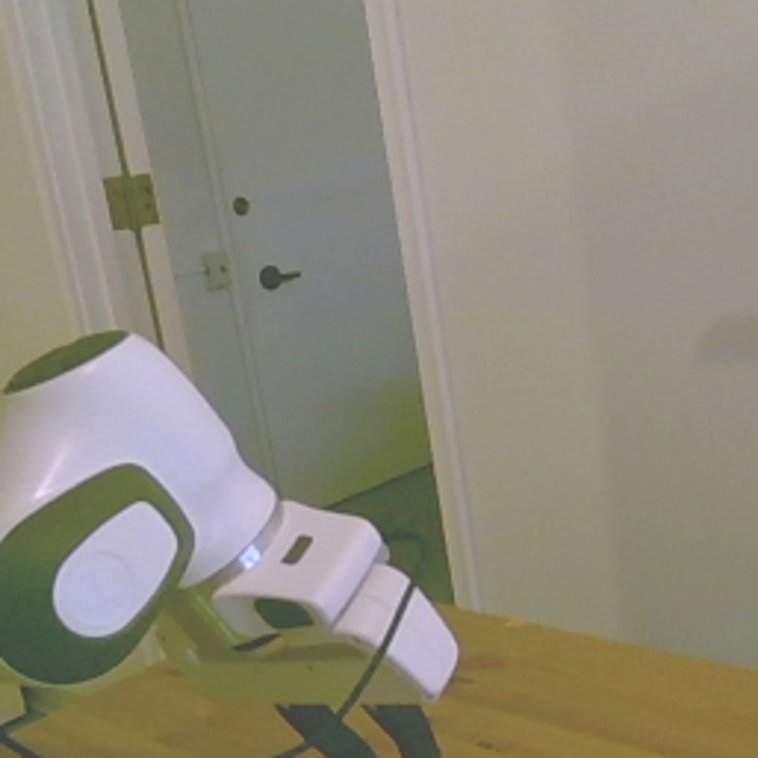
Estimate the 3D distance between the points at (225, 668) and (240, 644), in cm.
6.5
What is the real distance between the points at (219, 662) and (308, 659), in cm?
7.7
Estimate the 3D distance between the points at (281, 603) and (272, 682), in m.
0.114
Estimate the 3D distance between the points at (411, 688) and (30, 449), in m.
0.236
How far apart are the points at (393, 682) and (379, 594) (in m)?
0.057
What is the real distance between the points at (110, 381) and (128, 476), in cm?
4.8
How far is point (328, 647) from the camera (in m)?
0.660
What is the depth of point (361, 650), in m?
0.646
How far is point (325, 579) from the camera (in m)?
0.611
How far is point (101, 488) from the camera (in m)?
0.553
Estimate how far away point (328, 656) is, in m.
0.662
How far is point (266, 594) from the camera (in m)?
0.616
